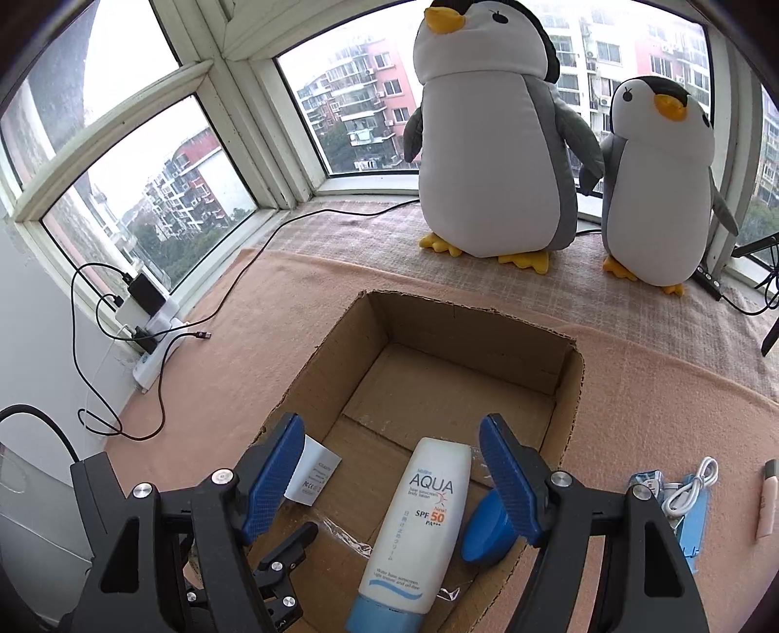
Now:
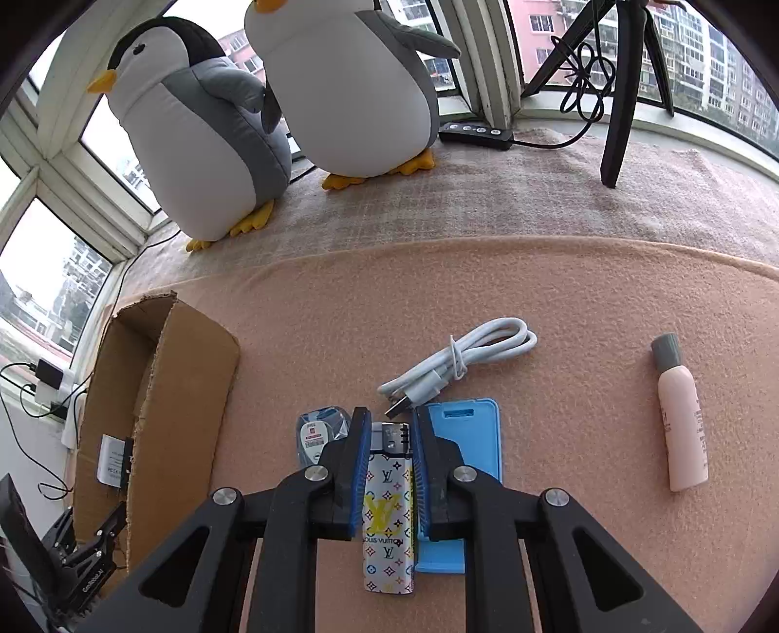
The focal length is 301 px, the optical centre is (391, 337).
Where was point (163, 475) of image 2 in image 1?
hidden
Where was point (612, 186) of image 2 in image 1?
[764, 355]
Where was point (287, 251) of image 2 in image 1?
[584, 317]
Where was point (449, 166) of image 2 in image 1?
[692, 300]
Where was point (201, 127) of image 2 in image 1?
[541, 151]
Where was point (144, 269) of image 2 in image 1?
[319, 231]
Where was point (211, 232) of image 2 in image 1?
[476, 247]
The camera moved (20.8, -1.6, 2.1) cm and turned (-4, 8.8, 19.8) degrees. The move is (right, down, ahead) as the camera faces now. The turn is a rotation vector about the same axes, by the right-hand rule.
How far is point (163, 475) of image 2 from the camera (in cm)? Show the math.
In image 1: hidden, so can't triangulate
Estimated depth ≈ 12.0 cm
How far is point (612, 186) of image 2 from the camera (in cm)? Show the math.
In image 1: (764, 355)
Lens distortion: too large to triangulate
Estimated depth ≈ 15.5 cm
